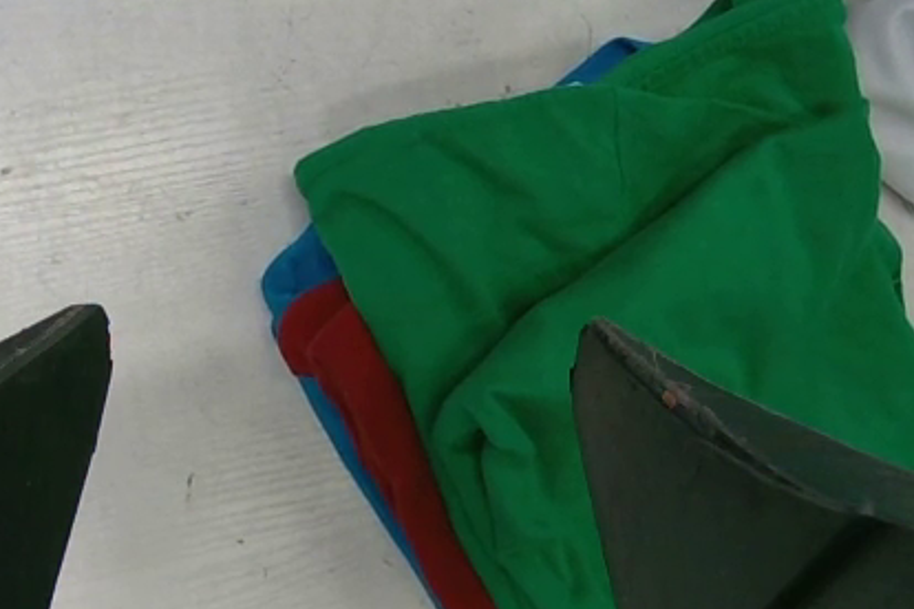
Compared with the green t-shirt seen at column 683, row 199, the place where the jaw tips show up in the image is lower.
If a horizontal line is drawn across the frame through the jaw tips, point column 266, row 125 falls above it.
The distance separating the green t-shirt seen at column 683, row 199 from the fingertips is 18.7 centimeters.
